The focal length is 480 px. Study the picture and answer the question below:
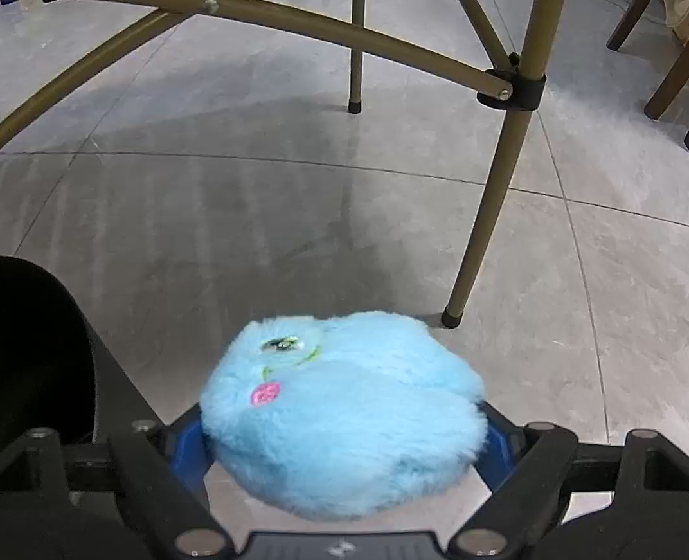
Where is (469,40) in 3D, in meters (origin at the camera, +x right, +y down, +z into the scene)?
(0.293, -0.563, 0.997)

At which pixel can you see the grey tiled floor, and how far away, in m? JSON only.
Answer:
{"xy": [632, 315], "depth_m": 0.571}

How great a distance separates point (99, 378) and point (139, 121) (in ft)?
2.280

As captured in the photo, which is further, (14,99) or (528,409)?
(14,99)

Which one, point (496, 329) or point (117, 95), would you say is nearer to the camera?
point (496, 329)

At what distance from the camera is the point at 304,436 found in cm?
9.8

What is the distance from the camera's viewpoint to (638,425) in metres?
0.480

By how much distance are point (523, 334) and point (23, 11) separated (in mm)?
1826

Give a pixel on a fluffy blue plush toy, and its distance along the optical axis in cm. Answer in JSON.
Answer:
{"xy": [342, 417], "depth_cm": 10.1}

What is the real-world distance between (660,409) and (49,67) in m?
1.382

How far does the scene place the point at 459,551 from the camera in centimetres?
5.5

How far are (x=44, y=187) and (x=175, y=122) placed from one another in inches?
9.99

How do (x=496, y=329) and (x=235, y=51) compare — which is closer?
(x=496, y=329)

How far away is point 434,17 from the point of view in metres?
1.066

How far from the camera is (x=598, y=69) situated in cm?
98.3

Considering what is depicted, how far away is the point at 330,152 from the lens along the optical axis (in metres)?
0.722

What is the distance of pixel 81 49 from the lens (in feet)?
3.174

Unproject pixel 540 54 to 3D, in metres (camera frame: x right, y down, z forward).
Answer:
(0.130, -0.151, 0.275)

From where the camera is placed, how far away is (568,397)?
503mm
